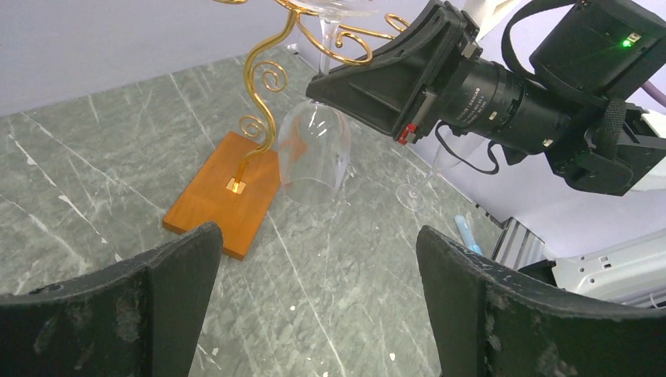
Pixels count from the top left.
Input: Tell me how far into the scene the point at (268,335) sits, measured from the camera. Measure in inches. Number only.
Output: 17.1
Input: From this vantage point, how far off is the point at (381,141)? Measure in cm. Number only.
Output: 77.7
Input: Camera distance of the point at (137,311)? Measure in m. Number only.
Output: 0.085
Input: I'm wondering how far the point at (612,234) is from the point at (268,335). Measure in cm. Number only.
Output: 70.1
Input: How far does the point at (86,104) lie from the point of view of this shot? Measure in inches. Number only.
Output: 21.2
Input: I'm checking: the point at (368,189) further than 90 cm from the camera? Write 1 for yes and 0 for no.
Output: 0
